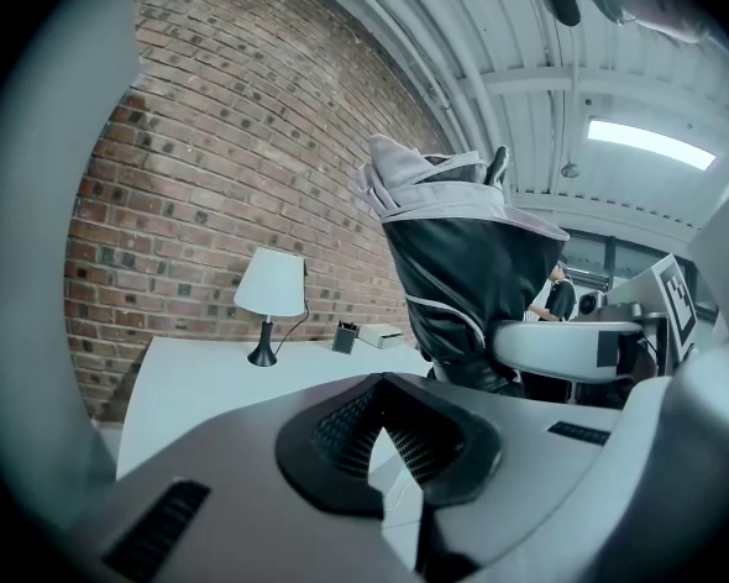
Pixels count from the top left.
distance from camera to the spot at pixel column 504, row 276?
Looks like 10 centimeters.

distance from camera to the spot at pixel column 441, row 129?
Looks like 119 centimeters.

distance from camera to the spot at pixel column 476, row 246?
Looks like 10 centimeters.

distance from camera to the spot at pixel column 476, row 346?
Looks like 11 centimeters.

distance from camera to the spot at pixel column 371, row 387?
Looks like 8 centimeters.

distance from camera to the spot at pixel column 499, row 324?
Looks like 10 centimeters.

